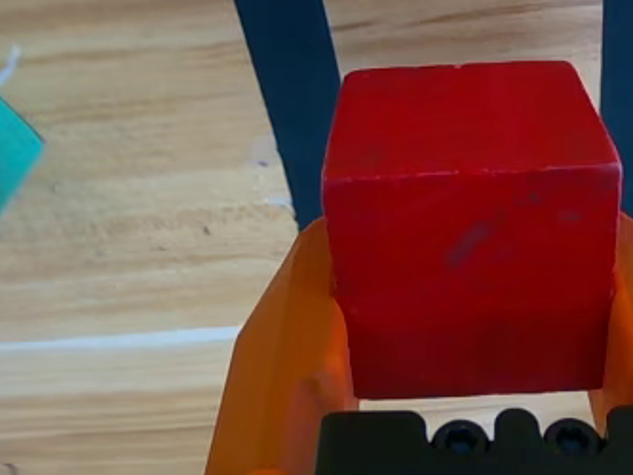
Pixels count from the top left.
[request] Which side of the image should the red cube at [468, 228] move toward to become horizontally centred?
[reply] left
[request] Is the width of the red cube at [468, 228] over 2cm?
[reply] yes
